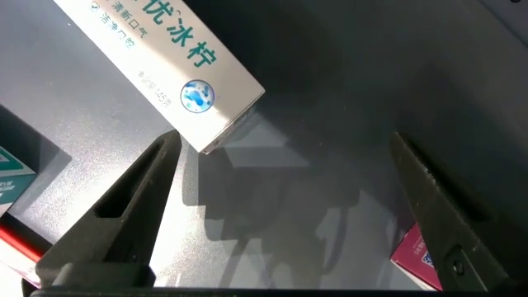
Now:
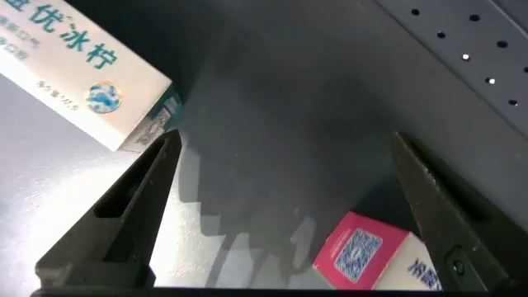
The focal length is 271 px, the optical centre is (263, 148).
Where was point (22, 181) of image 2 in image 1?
[96, 170]
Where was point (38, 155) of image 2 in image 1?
[111, 145]
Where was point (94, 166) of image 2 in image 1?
hidden
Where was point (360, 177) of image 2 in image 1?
hidden
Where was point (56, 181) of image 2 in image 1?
hidden
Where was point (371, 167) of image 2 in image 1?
hidden
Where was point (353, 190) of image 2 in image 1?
hidden
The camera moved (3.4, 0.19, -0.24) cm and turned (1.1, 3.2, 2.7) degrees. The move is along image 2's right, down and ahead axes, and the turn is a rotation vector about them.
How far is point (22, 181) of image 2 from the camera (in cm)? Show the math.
Match in image 1: (96, 170)
Lens distortion: small
Without the rotation = (96, 170) rotated by (-1.1, -3.2, -2.7) degrees = (75, 185)
Disparity in x = 75 − 22 = 53 px
Pixels from centre = 75 − 263 = -188 px
Depth = (focal length × move right − pixels from centre × move ahead) / disparity = (271 × 3.4 − (-188) × (-0.24)) / 53 = (921.4 − 45.12) / 53 = 876.28 / 53 = 16.5 cm
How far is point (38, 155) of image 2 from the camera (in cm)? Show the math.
Match in image 1: (111, 145)
Lens distortion: small
Without the rotation = (111, 145) rotated by (-1.1, -3.2, -2.7) degrees = (91, 158)
Disparity in x = 91 − 38 = 53 px
Pixels from centre = 91 − 263 = -172 px
Depth = (focal length × move right − pixels from centre × move ahead) / disparity = (271 × 3.4 − (-172) × (-0.24)) / 53 = (921.4 − 41.28) / 53 = 880.12 / 53 = 16.6 cm
